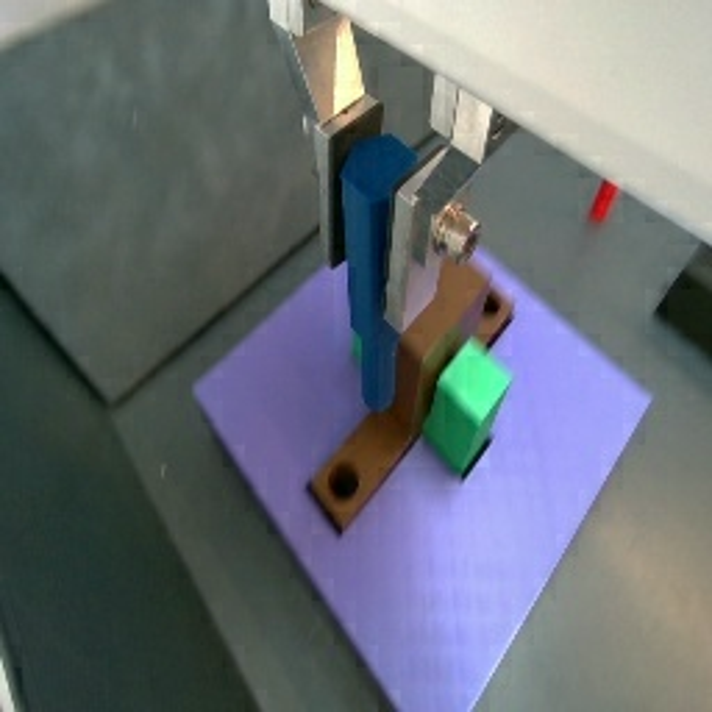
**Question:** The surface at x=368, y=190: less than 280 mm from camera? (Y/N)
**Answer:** Y

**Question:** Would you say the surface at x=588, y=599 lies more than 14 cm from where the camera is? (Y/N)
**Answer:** Y

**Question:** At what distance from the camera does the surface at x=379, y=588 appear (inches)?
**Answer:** 9.9 in

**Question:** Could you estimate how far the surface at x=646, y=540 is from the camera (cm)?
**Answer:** 31.2 cm

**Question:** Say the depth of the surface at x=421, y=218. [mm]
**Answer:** 109 mm

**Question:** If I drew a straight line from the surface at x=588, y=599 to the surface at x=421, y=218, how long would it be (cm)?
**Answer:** 28.1 cm

